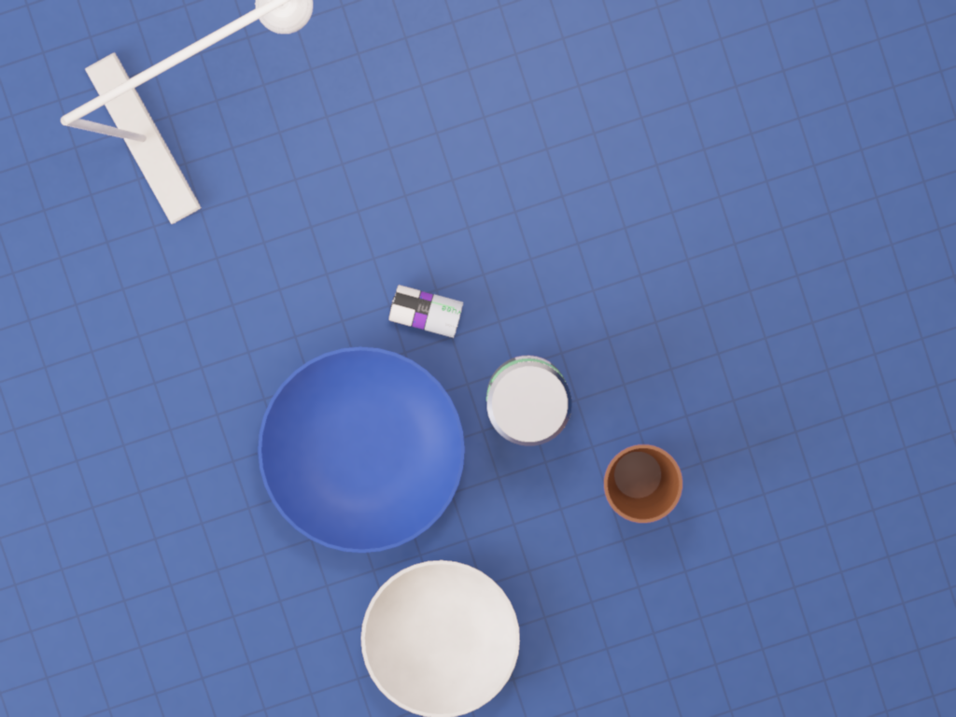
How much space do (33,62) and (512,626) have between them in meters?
0.67

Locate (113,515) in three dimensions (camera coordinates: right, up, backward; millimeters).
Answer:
(-334, -144, -2412)

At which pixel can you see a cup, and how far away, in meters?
[642, 484], 2.406 meters

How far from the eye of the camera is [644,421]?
2.41 m

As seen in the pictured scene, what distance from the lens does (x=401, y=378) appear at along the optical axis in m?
2.39

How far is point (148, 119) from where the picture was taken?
238.1 centimetres

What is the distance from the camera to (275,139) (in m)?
2.39

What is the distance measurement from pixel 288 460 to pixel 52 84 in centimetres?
40.3

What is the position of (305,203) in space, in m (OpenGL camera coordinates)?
(-0.157, 0.141, -2.397)

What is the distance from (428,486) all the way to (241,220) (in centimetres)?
29.6

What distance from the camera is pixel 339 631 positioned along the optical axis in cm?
241.8

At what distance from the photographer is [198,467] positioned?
2.41 m

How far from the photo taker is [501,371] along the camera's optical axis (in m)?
2.31

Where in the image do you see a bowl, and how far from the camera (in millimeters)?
[360, 449], 2404 millimeters

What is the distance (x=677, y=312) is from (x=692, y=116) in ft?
0.59

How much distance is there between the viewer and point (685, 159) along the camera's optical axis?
2.39 m
